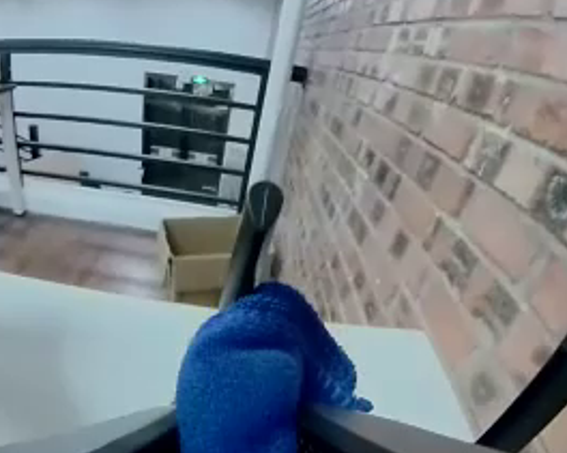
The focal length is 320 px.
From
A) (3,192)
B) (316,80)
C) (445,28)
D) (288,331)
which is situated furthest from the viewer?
(3,192)

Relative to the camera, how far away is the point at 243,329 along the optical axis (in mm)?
97

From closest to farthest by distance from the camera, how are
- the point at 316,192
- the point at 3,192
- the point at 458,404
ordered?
the point at 458,404, the point at 316,192, the point at 3,192

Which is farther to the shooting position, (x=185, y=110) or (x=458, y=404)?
(x=185, y=110)

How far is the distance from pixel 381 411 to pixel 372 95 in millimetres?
624

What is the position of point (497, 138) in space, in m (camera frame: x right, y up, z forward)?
(0.234, 0.096, 0.323)

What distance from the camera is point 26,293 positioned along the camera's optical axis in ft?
0.92

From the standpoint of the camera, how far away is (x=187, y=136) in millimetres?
1757

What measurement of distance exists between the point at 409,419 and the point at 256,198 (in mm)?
285

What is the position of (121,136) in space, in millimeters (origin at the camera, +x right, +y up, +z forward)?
(-951, 548, 1750)

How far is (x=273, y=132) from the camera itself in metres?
1.42

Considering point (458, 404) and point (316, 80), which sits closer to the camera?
point (458, 404)

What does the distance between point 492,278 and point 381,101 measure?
45.6cm

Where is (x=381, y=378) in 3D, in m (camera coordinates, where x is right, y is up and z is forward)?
(0.100, -0.151, 0.304)

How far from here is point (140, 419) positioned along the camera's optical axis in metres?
0.08

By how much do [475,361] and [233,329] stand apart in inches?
12.24

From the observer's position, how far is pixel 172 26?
12.291 ft

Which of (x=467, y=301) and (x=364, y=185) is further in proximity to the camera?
(x=364, y=185)

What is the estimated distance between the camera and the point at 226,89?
1.87 m

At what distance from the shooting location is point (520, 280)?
0.27m

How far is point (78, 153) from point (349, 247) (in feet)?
5.74

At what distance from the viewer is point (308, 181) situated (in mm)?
1152

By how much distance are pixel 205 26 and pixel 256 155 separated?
11.173ft
